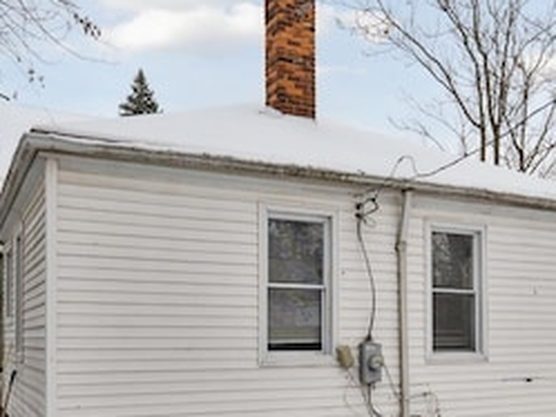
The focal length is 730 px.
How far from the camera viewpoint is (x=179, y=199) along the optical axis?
6616 millimetres

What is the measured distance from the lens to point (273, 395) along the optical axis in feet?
22.4

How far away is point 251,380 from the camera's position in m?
6.72

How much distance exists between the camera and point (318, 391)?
7.06 metres

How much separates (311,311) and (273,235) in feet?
2.83

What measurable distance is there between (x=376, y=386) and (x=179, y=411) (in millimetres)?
2132

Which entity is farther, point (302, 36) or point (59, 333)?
point (302, 36)

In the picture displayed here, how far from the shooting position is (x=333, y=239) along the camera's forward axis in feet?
24.1

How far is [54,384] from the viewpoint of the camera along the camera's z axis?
585cm

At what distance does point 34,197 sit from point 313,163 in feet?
9.04

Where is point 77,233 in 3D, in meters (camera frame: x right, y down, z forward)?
(-1.68, 0.22, 6.11)

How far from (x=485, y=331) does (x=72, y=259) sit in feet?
15.2

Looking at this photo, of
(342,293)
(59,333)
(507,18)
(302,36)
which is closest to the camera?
(59,333)

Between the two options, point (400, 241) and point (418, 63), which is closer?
point (400, 241)

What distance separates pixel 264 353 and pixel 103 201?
80.7 inches

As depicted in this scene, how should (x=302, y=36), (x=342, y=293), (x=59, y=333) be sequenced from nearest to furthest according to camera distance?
(x=59, y=333)
(x=342, y=293)
(x=302, y=36)

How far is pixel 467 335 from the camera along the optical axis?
8.19m

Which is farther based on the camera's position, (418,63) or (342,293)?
(418,63)

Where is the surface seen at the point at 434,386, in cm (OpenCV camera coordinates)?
(168, 193, 771)

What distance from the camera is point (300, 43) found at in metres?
9.14

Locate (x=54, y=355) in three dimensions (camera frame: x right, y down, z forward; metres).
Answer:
(-1.84, 1.22, 5.92)

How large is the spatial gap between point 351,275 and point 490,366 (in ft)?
6.93

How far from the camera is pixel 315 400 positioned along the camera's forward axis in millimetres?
7042
